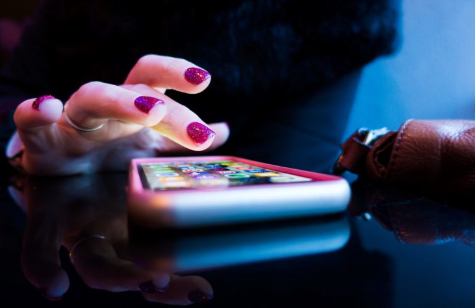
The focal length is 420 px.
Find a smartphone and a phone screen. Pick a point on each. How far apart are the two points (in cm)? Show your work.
Smartphone: pixel (226, 191), depth ≈ 12.0 cm
Phone screen: pixel (209, 175), depth ≈ 15.7 cm
Offset across the image ≈ 0.8 cm
Depth offset = 15.7 - 12.0 = 3.7 cm
Straight-line distance = √(offset across the image² + depth offset²) = √(0.8² + 3.7²) = 3.8 cm
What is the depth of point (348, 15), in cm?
27.4
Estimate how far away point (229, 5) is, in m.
0.276
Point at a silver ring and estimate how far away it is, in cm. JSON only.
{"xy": [76, 125], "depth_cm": 20.4}
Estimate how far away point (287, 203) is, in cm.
12.5
